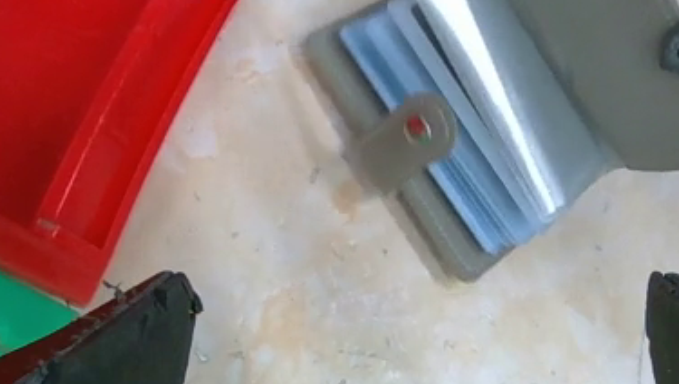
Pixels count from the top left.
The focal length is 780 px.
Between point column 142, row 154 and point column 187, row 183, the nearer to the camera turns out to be point column 142, row 154.
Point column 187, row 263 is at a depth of 0.256m.
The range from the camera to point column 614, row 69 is 0.260m.
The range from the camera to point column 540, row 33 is 0.271m.
